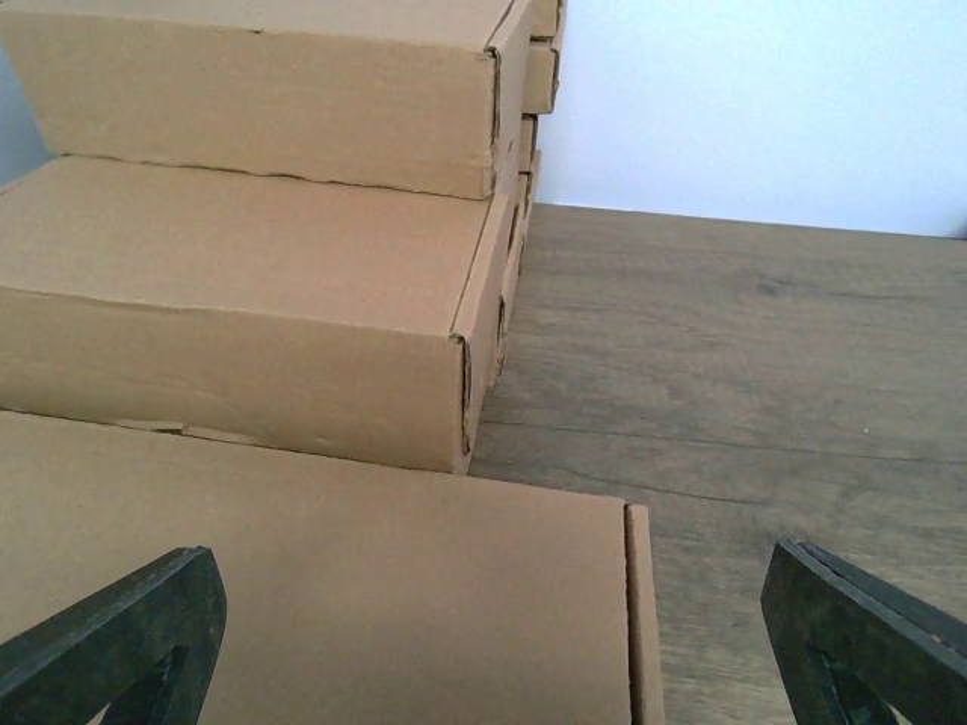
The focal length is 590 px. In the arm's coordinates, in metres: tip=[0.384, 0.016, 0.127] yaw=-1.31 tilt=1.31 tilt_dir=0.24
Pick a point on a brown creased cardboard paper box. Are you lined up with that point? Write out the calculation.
Brown creased cardboard paper box: pixel (398, 595)
Going straight down, the gripper lands at: (480, 711)
Error right in the image ≈ -0.021 m
Error up in the image ≈ 0.027 m
Image right, in the arm's axes = (cos(yaw), sin(yaw)) = (cos(-1.31), sin(-1.31)) = (0.258, -0.966)
Image up, in the arm's axes = (-sin(yaw), cos(yaw)) = (0.966, 0.258)
Move = error right · image right + error up · image up = -0.021 · (0.258, -0.966) + 0.027 · (0.966, 0.258) = (0.021, 0.027) m
Target = tip + move = (0.384, 0.016) + (0.021, 0.027) = (0.405, 0.043) m
Distance to move = √(0.021² + 0.027²) = 0.034 m
Lined up (within 0.02 m)? 0.034 ≥ 0.02, so no
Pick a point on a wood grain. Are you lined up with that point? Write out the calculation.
Wood grain: pixel (757, 381)
Going straight down, the gripper lands at: (480, 711)
Error right in the image ≈ 0.146 m
Error up in the image ≈ 0.182 m
Image right, in the arm's axes = (cos(yaw), sin(yaw)) = (cos(-1.31), sin(-1.31)) = (0.258, -0.966)
Image up, in the arm's axes = (-sin(yaw), cos(yaw)) = (0.966, 0.258)
Move = error right · image right + error up · image up = 0.146 · (0.258, -0.966) + 0.182 · (0.966, 0.258) = (0.213, -0.094) m
Target = tip + move = (0.384, 0.016) + (0.213, -0.094) = (0.597, -0.078) m
Distance to move = √(0.213² + (-0.094)²) = 0.233 m
Lined up (within 0.02 m)? 0.233 ≥ 0.02, so no
